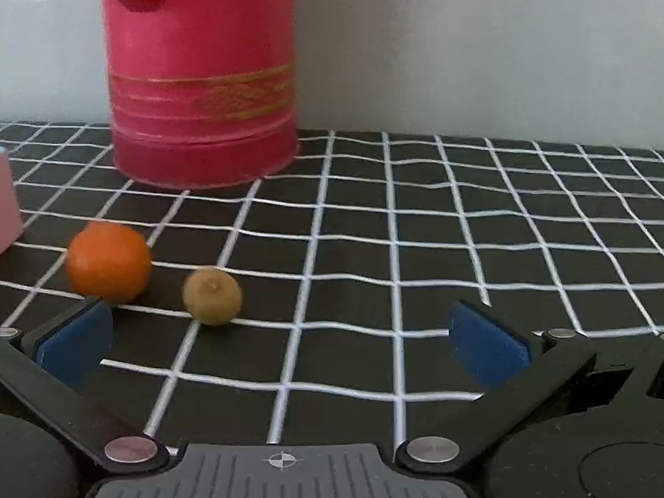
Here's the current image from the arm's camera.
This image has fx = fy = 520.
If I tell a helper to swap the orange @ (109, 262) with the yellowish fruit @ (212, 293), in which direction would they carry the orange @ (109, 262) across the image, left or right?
right
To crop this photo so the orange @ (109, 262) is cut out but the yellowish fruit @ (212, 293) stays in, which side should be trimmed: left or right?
left
